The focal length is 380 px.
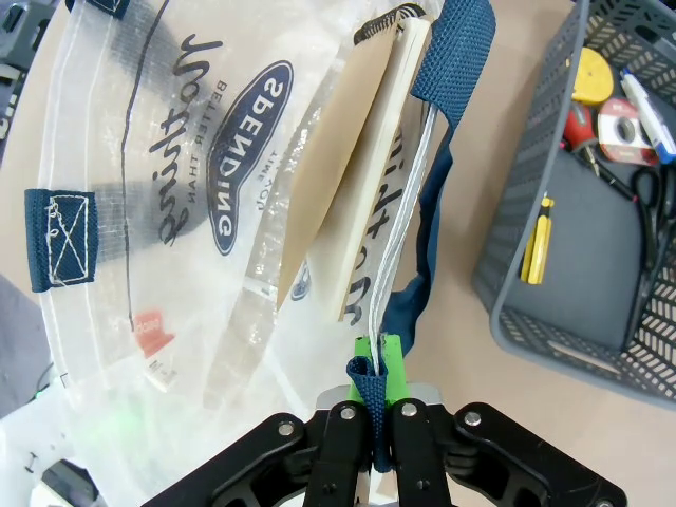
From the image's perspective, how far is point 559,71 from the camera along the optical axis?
0.236m

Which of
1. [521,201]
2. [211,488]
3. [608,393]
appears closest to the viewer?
[211,488]

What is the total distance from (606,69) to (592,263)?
20.4 cm

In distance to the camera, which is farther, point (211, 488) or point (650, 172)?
point (650, 172)

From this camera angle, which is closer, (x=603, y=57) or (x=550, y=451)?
(x=550, y=451)

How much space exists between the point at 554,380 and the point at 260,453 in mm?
390

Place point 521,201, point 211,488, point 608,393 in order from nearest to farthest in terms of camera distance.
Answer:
point 211,488
point 521,201
point 608,393

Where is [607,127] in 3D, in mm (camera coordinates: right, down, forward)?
(262, -131, 288)

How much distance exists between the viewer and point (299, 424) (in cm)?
9.6

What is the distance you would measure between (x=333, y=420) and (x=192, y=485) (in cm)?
4.1

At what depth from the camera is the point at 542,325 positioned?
327 millimetres

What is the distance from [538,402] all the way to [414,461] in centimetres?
37.5

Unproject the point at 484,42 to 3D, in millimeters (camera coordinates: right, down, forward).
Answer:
(40, -60, 87)

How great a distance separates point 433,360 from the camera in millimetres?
371

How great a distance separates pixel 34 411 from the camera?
1.438ft

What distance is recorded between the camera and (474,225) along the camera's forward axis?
0.347 metres

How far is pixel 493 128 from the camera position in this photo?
330 millimetres

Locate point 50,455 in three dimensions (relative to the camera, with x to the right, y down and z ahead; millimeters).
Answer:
(-489, 329, 446)

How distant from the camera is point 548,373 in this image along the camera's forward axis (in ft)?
1.188

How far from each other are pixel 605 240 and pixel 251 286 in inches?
14.42

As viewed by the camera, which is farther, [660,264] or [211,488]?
[660,264]

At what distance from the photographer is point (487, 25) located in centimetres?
8.5

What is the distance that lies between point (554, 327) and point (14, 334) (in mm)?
724
